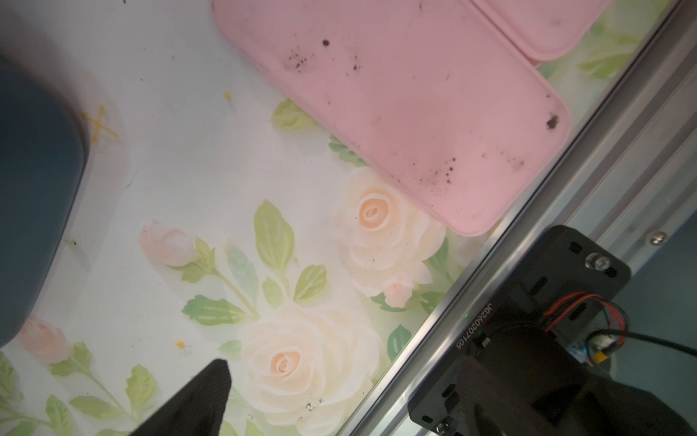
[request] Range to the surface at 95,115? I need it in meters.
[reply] Approximately 0.17 meters.
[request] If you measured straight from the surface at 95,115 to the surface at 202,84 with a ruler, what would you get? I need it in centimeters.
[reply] Roughly 8 centimeters.
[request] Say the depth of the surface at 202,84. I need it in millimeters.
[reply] Its depth is about 162 millimeters.
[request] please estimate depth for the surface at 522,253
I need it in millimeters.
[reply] 198 millimeters.
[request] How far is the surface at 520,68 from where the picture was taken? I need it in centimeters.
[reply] The surface at 520,68 sits about 13 centimeters away.
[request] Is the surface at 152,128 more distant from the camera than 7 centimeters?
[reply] Yes.
